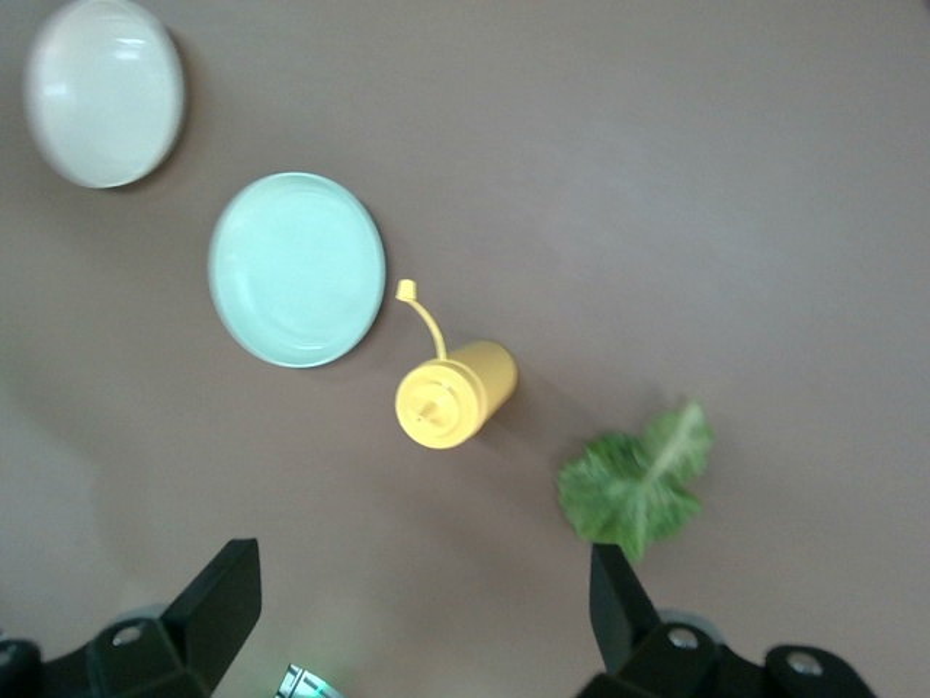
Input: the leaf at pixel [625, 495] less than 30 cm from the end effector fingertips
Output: No.
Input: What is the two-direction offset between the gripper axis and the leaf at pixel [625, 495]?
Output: Right: 15.5 cm, down: 10.8 cm.
